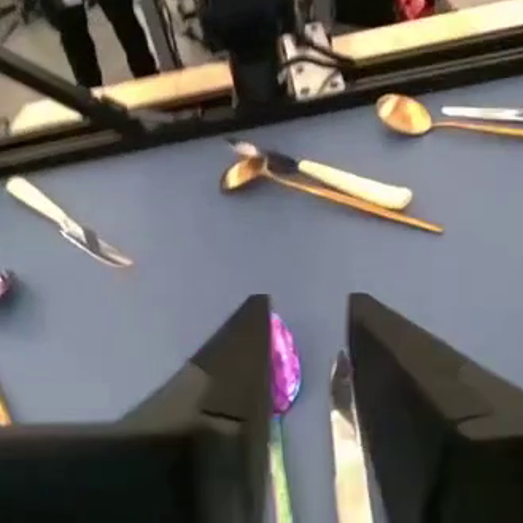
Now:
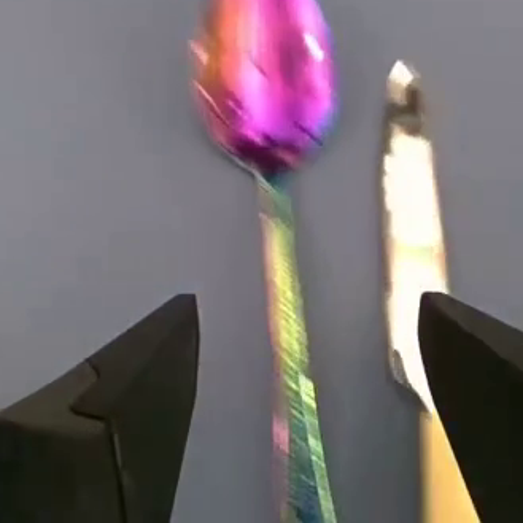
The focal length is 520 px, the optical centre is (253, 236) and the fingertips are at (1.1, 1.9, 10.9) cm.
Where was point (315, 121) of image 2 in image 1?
[289, 387]
